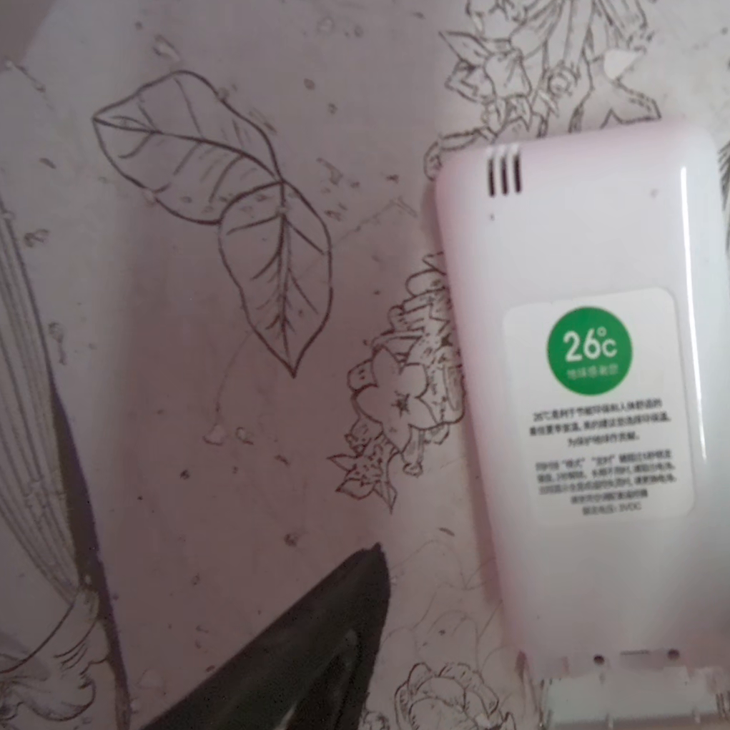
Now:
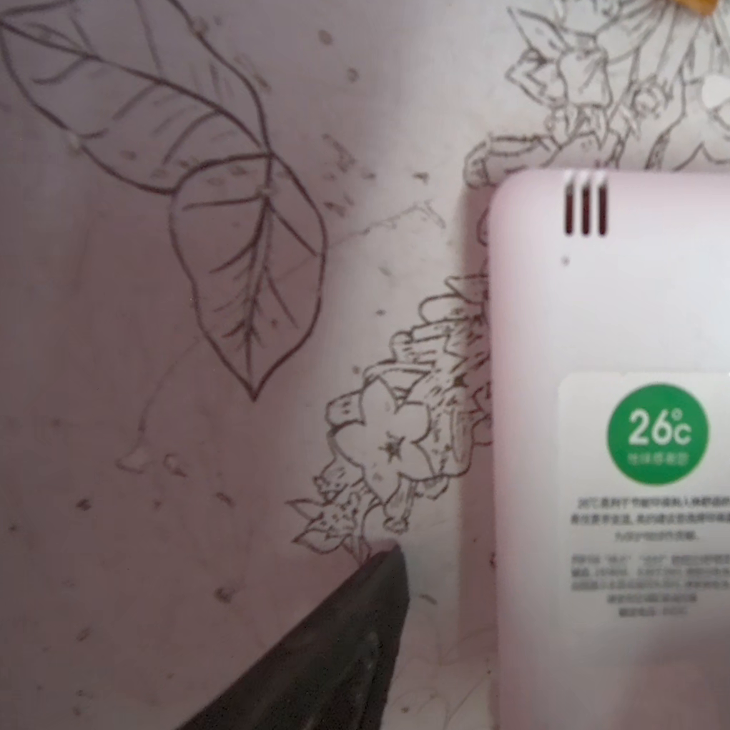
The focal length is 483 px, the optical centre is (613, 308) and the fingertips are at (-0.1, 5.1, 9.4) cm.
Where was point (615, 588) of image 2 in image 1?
[576, 489]
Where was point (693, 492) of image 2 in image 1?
[627, 397]
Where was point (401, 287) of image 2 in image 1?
[390, 269]
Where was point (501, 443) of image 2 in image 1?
[469, 377]
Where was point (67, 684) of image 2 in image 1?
[188, 622]
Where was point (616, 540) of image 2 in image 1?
[569, 446]
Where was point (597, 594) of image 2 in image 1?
[561, 496]
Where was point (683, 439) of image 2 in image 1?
[610, 352]
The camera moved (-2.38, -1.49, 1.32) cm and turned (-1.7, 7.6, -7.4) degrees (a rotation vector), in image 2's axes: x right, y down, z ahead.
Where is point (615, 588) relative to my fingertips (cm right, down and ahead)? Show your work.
Same point in image 1: (576, 489)
Lens distortion: small
With the camera's turn undone = (576, 489) rotated by (1.7, -7.6, 7.4) degrees = (489, 466)
Shift in x = 489 - 615 = -126 px
Pixels from centre = 489 - 613 = -124 px
Depth = (focal length * move right - pixels from centre * move ahead) / shift = (483 * (-2.38) - (-124) * 1.32) / (-126) = (-1149.54 - (-163.68)) / (-126) = -985.86 / (-126) = 7.8 cm
Right of the camera ~ 0.0 cm
Down from the camera ~ 4.2 cm
Offset = (right, down, depth) - fingertips = (0.0, 4.2, 7.8) - (-0.1, 5.1, 9.4) = (0.1, -0.9, -1.6) cm
Would closing now pinch that exact spot? maybe
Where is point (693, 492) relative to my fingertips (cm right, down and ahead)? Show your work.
Same point in image 1: (627, 397)
Lens distortion: small
With the camera's turn undone = (627, 397) rotated by (1.7, -7.6, 7.4) degrees = (552, 380)
Shift in x = 552 - 693 = -141 px
Pixels from centre = 552 - 613 = -61 px
Depth = (focal length * move right - pixels from centre * move ahead) / shift = (483 * (-2.38) - (-61) * 1.32) / (-141) = (-1149.54 - (-80.52)) / (-141) = -1069.02 / (-141) = 7.6 cm
Right of the camera ~ 1.3 cm
Down from the camera ~ 2.7 cm
Offset = (right, down, depth) - fingertips = (1.3, 2.7, 7.6) - (-0.1, 5.1, 9.4) = (1.4, -2.4, -1.8) cm
Would closing now pinch that exact spot? no
